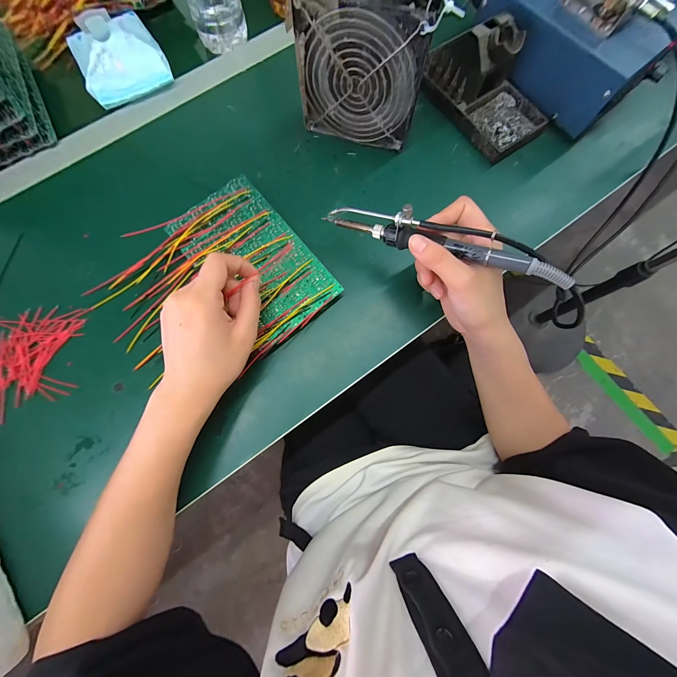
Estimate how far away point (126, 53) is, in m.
0.318
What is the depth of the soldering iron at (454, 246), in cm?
23.4
